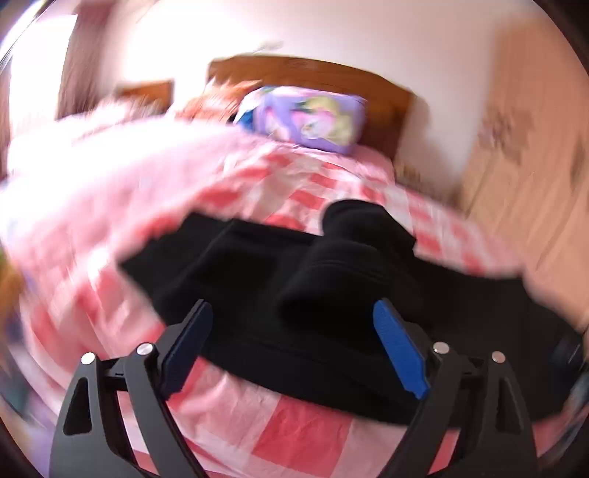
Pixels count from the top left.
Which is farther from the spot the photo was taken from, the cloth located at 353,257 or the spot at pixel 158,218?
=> the spot at pixel 158,218
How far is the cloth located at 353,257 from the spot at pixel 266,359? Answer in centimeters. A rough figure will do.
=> about 11 cm
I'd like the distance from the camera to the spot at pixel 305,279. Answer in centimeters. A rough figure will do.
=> about 18 cm
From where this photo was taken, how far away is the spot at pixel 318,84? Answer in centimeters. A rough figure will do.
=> about 138 cm
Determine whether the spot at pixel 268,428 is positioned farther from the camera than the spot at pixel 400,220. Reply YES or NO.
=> NO
